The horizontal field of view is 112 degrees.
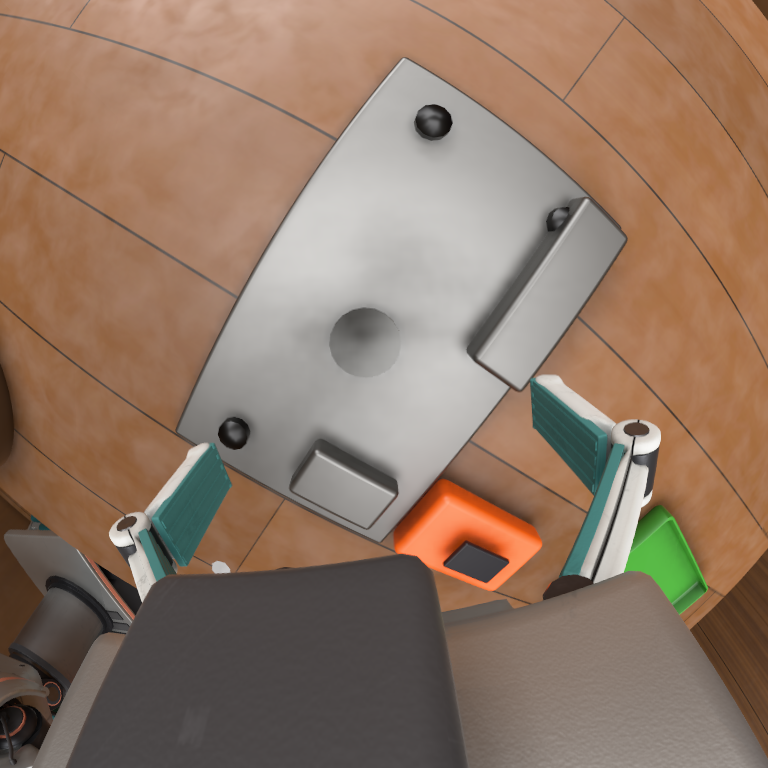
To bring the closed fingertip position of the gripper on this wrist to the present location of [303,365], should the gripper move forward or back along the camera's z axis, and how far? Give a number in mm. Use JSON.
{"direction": "forward", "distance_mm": 123}

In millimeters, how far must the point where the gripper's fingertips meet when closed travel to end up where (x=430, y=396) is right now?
142

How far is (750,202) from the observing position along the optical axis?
255 millimetres

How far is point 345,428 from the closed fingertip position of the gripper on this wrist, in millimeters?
145

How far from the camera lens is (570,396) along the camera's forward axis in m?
0.14

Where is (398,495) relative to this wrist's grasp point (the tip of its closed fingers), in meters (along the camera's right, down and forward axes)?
(0.018, 0.075, 0.166)

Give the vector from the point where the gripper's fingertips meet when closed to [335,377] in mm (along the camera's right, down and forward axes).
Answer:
(-32, -28, 127)

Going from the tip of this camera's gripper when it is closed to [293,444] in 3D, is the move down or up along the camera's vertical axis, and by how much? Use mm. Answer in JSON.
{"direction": "down", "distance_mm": 27}

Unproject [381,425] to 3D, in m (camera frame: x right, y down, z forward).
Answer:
(-0.002, 0.033, 0.313)

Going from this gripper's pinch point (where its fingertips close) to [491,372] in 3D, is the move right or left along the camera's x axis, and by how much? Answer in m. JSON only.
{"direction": "right", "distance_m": 0.082}

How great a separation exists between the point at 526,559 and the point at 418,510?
0.408ft

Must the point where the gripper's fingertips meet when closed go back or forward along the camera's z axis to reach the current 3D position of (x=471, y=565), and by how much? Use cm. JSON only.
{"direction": "forward", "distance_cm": 14.5}

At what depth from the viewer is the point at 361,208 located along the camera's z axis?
0.842ft

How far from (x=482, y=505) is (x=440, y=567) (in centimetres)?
7.2

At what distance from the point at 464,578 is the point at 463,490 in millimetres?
95

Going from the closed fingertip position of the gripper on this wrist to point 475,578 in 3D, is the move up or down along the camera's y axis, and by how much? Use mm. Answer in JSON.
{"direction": "down", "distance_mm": 155}

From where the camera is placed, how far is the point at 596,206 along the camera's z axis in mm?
232

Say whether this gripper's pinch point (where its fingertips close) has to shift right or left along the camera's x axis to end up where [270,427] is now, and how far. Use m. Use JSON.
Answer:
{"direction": "left", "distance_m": 0.088}

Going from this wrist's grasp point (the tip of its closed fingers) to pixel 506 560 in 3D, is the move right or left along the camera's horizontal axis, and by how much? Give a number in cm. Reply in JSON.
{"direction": "right", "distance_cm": 11.5}

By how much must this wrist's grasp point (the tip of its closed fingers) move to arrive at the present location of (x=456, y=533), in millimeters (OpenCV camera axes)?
(68, 108, 152)
